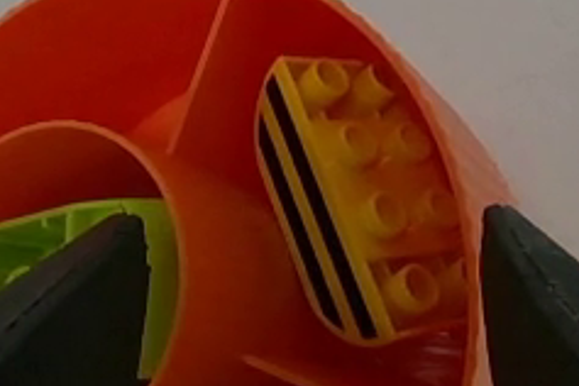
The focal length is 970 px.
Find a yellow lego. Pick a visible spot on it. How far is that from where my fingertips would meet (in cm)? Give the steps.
Where the fingertips would meet: at (312, 232), depth: about 14.9 cm
Yellow lego: at (350, 162), depth: about 19.0 cm
Forward = object depth - fingertip depth = 19.0 - 14.9 = 4.1 cm
Right of the fingertips: about 0.6 cm
Down from the fingertips: about -0.8 cm
Straight-line distance = sqrt(forward^2 + right^2 + down^2) = sqrt(4.1^2 + 0.6^2 + (-0.8)^2) = 4.2 cm
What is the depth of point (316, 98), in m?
0.195
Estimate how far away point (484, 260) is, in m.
0.143
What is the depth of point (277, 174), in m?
0.198
